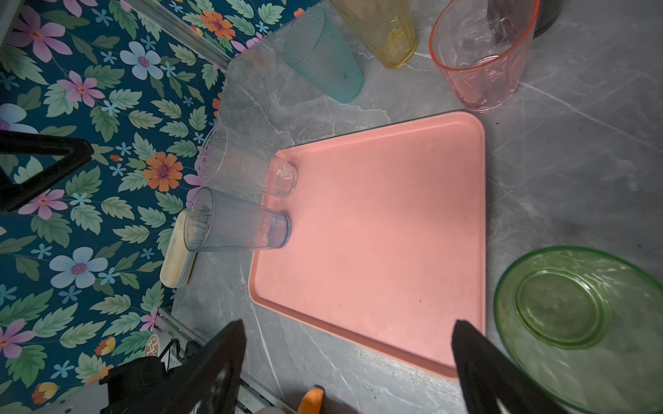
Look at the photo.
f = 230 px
<question>what's the side-to-side gap from the fingers to the salmon-pink tray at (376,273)
No need to be exact. Tell me briefly.</question>
<answer>Roughly 0.04m to the right.</answer>
<question>Report the distance the salmon-pink tray lies ahead of the fingertips along the gripper's heading. No need to be exact. Tell me briefly.</question>
<answer>Roughly 0.17m ahead of the tips.</answer>
